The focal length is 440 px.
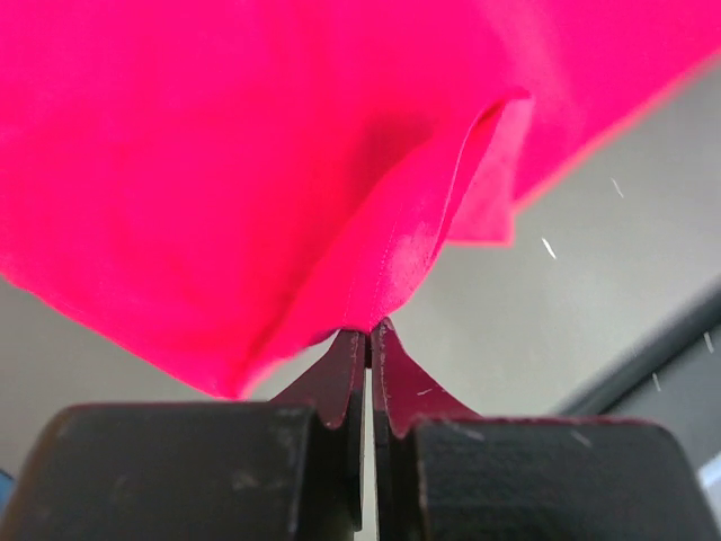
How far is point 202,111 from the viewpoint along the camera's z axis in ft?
0.732

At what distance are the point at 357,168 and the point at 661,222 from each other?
0.226 metres

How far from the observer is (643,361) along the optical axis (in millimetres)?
347

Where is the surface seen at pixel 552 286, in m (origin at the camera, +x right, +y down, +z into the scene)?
(0.130, 0.011, 0.307)

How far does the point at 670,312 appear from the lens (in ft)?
1.103

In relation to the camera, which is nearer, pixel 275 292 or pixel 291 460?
pixel 291 460

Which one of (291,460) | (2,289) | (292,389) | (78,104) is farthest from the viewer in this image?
(2,289)

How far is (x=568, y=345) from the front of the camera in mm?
324

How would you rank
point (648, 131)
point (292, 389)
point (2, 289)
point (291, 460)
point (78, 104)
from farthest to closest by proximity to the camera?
point (648, 131)
point (2, 289)
point (78, 104)
point (292, 389)
point (291, 460)

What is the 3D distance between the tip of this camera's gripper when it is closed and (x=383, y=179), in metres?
0.127

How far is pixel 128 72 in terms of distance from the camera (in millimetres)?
209

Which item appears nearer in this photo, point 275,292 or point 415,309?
point 275,292

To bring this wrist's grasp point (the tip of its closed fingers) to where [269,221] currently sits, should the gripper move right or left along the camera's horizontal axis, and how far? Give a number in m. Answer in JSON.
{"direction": "left", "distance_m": 0.056}

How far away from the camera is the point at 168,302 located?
24.9 centimetres

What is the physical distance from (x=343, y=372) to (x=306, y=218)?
17.0 centimetres

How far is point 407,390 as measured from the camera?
85 millimetres

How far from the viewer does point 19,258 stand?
0.224m

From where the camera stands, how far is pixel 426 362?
11.86 inches

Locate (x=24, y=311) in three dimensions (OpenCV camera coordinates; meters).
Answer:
(-0.186, 0.022, 0.237)

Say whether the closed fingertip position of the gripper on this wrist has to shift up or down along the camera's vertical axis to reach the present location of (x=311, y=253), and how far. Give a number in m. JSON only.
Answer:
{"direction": "up", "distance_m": 0.030}

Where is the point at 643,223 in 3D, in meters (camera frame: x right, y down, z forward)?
(0.197, -0.034, 0.309)

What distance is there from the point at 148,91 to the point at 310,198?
96 millimetres

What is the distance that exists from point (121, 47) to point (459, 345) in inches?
10.16

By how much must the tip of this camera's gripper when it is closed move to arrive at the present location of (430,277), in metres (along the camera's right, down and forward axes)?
(0.041, -0.015, 0.135)

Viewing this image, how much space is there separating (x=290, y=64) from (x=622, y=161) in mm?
223

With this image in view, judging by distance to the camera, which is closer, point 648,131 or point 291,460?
point 291,460

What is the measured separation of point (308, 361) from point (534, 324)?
161 millimetres
